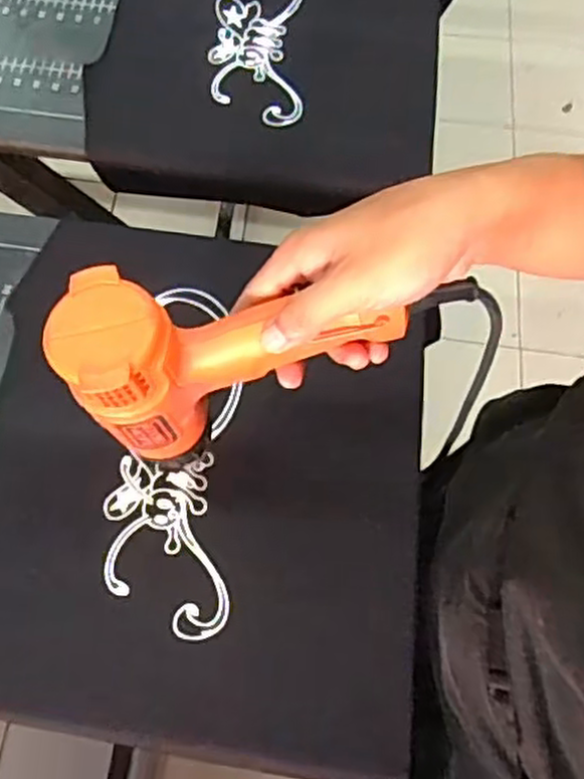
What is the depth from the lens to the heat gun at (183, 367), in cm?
44.0
